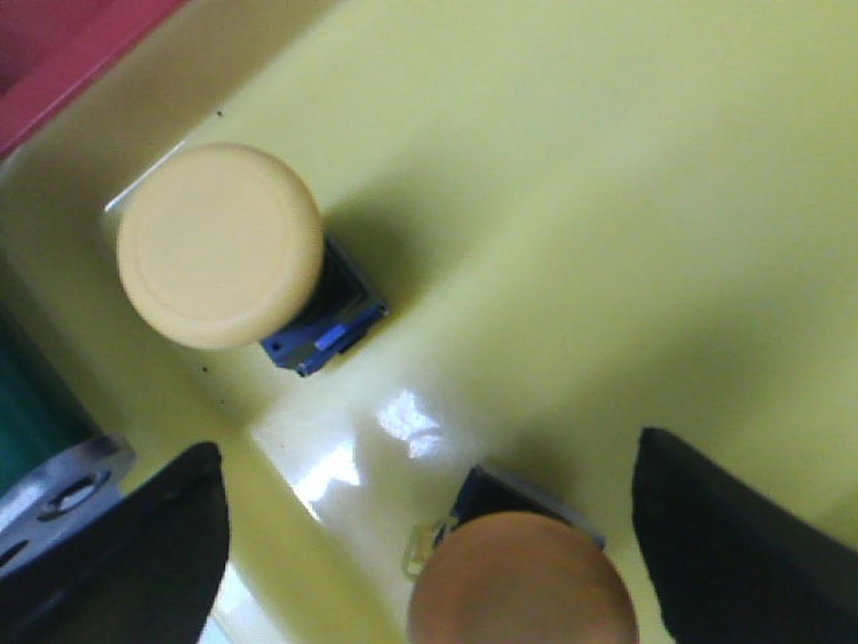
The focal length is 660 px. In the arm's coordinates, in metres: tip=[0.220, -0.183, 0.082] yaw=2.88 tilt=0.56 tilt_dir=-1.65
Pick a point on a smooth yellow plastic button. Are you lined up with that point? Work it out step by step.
Smooth yellow plastic button: at (221, 242)
Spot straight below the gripper: (467, 470)
Gap right in the picture ≈ -0.039 m
Gap up in the picture ≈ 0.045 m
Picture right, in the arm's axes = (cos(yaw), sin(yaw)) = (cos(2.88), sin(2.88)) = (-0.966, 0.259)
Picture up, in the arm's axes = (-sin(yaw), cos(yaw)) = (-0.259, -0.966)
Move = gap right × picture right + gap up × picture up = -0.039 × (-0.966, 0.259) + 0.045 × (-0.259, -0.966) = (0.026, -0.054) m
New position = tip + move = (0.220, -0.183) + (0.026, -0.054) = (0.246, -0.237) m
Distance to move = √(0.026² + (-0.054)²) = 0.060 m
Lined up (within 0.02 m)? 0.060 ≥ 0.02, so no
